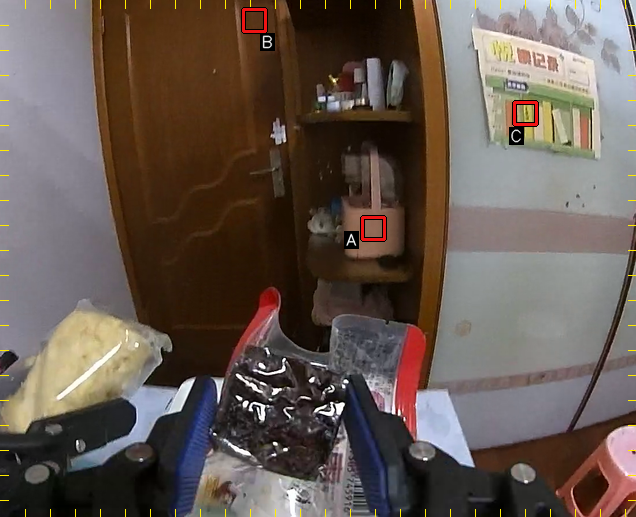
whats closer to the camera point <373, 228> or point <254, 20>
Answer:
Point <373, 228>
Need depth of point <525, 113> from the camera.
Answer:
716 millimeters
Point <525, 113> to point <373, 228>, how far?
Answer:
534 millimeters
